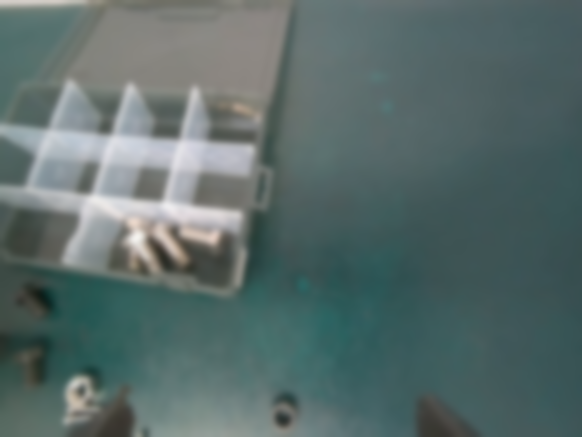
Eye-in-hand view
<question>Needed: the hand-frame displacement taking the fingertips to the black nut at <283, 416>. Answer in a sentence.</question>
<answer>Your fingertips get to the black nut at <283, 416> if you move the hand 1.3 centimetres right, 15.7 centimetres down and 10.6 centimetres forward.</answer>
